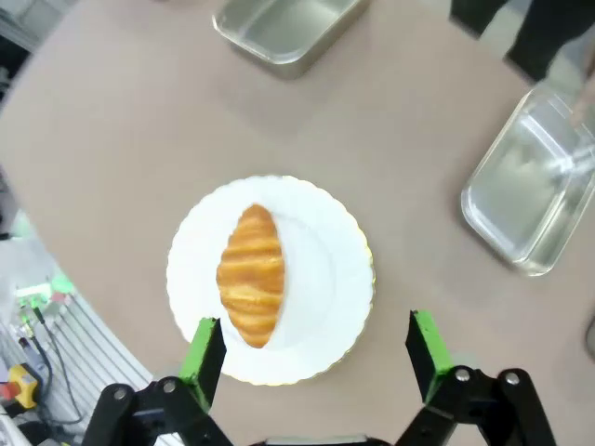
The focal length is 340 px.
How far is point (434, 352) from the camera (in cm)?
10.3
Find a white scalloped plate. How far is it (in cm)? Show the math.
Location: (326, 269)
Edge pixels: (270, 176), (270, 385)
Size in pixels = 385 - 176 = 209 px
True size ≈ 22.3 cm
Distance = focal length · true size / size in pixels = 340 · 22.3 / 209 = 36.3 cm
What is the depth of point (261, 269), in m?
0.312
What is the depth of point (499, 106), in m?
0.331
